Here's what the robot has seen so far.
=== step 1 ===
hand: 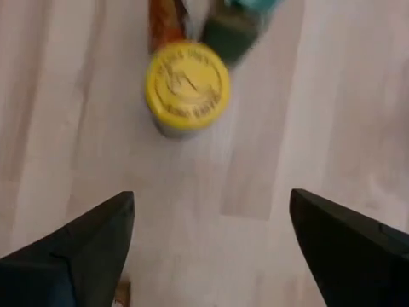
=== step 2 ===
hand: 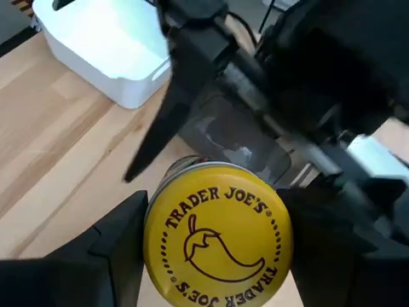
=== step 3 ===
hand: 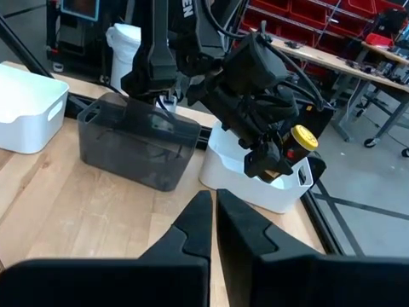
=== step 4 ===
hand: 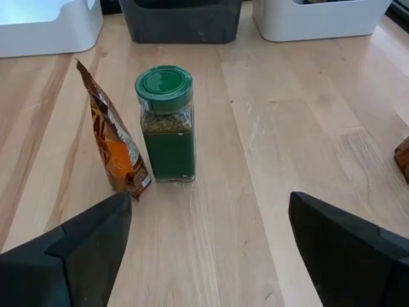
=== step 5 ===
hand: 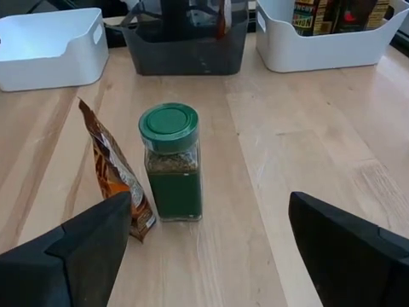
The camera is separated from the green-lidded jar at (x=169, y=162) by 20.6 centimetres.
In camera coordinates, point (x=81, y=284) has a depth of 6.5 centimetres.
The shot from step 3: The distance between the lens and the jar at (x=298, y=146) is 42.7 centimetres.
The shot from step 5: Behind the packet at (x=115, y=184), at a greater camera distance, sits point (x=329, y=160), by 12.0 centimetres.
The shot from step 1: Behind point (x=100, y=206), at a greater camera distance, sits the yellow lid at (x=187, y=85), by 6.6 centimetres.
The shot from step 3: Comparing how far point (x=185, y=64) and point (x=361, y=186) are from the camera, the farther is point (x=361, y=186).
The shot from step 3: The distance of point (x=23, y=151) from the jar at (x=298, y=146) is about 43.4 centimetres.
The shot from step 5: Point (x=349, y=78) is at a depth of 43.2 centimetres.
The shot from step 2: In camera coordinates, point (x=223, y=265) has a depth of 8.2 centimetres.
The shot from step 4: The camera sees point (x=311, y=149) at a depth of 30.6 centimetres.
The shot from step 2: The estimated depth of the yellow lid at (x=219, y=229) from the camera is 8.1 centimetres.
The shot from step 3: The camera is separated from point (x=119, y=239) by 36.9 centimetres.
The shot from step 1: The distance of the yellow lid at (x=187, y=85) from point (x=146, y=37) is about 13.3 centimetres.
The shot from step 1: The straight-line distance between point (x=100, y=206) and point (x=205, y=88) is 9.3 centimetres.
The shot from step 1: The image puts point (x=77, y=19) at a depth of 24.7 centimetres.
